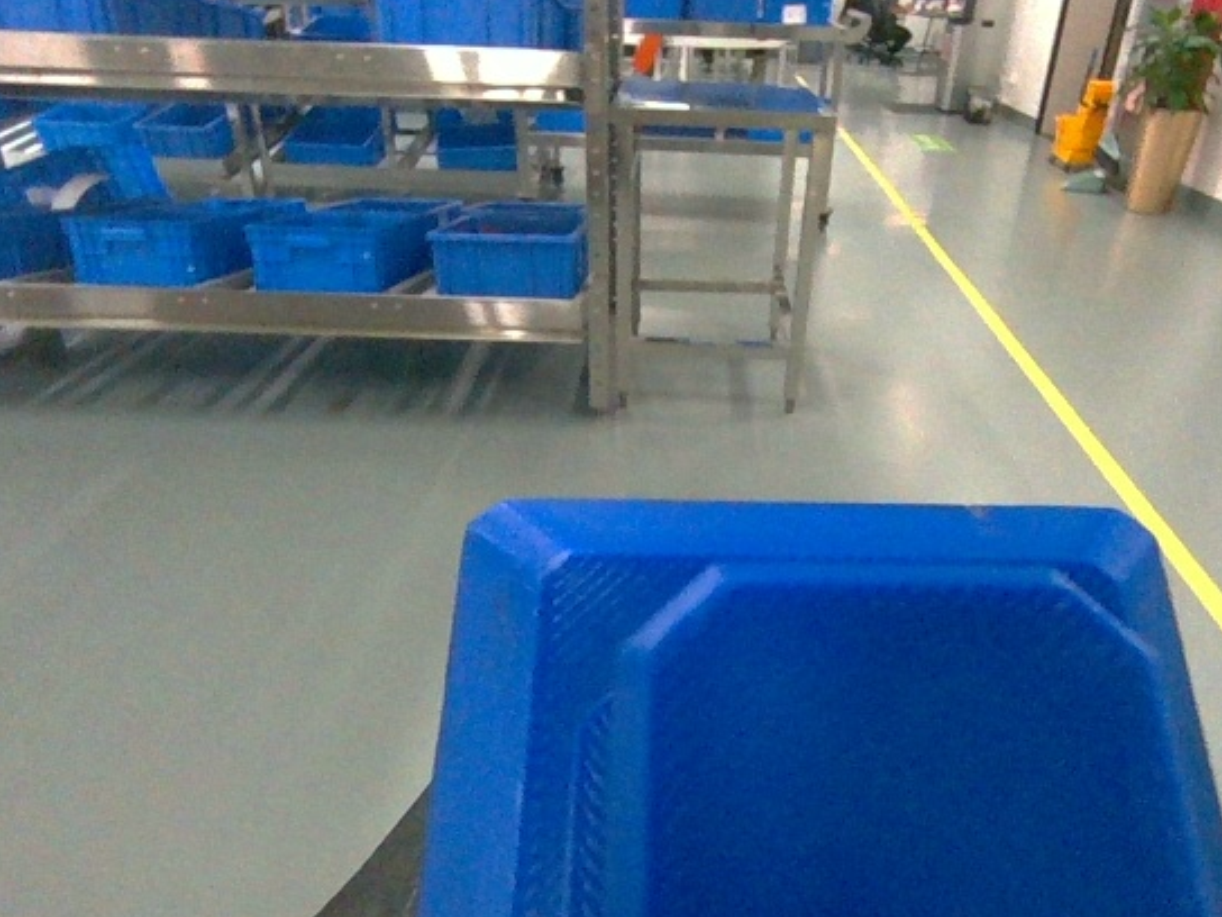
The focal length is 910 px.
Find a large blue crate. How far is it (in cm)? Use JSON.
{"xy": [524, 266], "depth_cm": 217.9}
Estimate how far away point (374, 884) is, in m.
0.071
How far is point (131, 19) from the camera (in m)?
1.971
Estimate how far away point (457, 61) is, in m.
1.897
